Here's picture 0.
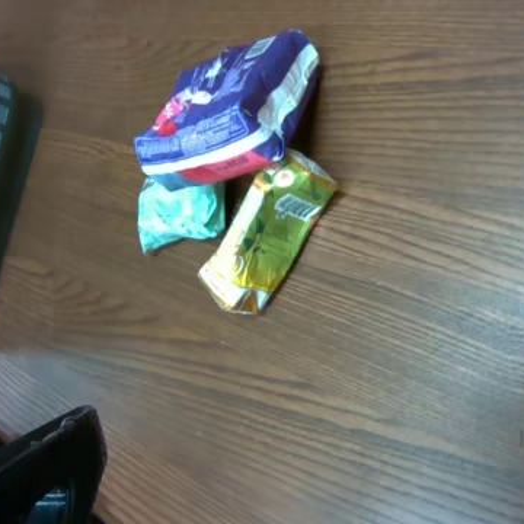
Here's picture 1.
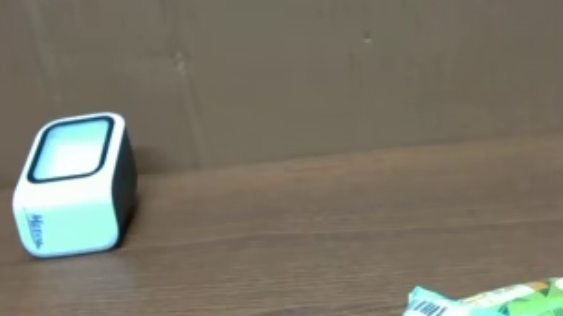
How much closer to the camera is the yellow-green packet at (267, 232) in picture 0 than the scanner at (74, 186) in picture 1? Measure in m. 0.14 m
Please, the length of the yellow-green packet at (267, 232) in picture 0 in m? ~0.13 m
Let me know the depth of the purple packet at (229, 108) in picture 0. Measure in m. ~0.33 m
